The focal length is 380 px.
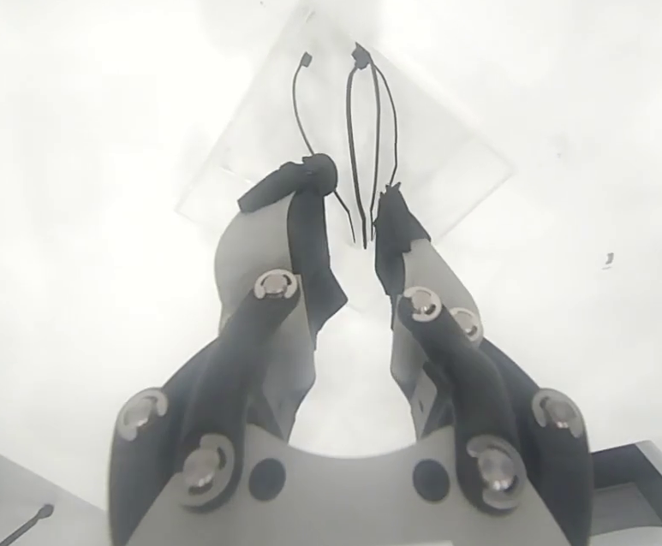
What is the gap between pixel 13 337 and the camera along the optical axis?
0.893ft

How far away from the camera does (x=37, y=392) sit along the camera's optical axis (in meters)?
0.310

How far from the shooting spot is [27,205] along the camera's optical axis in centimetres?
20.4

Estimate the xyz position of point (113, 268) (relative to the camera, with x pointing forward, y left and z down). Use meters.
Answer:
(0.229, 0.122, -0.006)

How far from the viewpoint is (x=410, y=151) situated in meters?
0.172

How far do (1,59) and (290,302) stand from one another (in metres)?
0.174

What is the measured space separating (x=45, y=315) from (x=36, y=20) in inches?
6.94

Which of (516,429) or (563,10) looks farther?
(563,10)

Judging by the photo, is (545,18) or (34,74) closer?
(545,18)

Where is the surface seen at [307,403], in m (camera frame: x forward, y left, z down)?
(0.309, 0.015, 0.093)

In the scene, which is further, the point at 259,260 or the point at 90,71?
the point at 90,71

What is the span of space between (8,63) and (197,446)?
18.5cm

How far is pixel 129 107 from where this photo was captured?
0.166 meters

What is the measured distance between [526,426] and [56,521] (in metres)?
2.864

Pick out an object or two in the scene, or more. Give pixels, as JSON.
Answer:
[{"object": "clear sheet", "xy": [445, 136]}, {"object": "single zip tie", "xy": [297, 102]}, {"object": "looped zip tie", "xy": [356, 142]}]

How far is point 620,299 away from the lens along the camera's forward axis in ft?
0.741

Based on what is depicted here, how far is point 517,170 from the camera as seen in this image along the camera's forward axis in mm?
174

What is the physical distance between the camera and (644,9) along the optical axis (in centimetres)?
12.6
